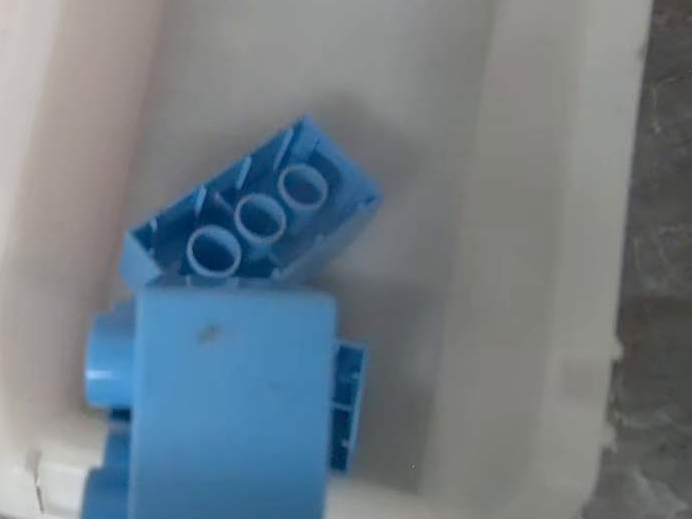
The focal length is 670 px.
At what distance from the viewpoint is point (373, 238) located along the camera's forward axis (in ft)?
0.666

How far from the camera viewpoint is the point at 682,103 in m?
0.218

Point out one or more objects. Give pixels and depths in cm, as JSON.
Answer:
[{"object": "blue brick", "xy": [221, 488], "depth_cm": 6.9}]

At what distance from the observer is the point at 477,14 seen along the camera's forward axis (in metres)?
0.214

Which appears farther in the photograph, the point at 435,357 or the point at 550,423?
the point at 435,357

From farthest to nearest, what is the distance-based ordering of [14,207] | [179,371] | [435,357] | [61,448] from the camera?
[435,357] > [61,448] > [14,207] > [179,371]

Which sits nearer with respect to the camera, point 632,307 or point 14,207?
point 14,207

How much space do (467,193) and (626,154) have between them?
2.96 inches

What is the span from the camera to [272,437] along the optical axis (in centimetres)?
7.0

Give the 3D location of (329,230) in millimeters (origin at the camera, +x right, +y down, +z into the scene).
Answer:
(-6, -7, 177)

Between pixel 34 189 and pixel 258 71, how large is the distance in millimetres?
94

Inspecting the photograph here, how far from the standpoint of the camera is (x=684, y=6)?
22.2 cm

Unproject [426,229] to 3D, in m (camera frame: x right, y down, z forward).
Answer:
(0.020, -0.008, 0.205)

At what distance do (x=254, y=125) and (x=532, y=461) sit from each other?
122mm

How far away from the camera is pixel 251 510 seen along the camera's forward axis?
0.229 ft

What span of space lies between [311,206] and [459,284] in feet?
0.168

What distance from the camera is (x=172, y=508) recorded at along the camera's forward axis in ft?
0.222

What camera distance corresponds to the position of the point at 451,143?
209mm
